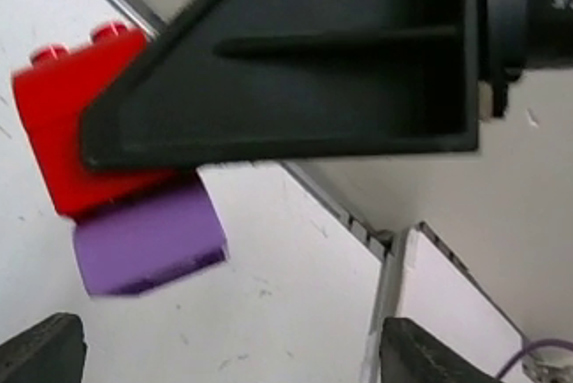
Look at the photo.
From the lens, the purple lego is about 147 mm away.
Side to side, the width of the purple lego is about 18 mm.
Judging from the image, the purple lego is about 31 mm long.
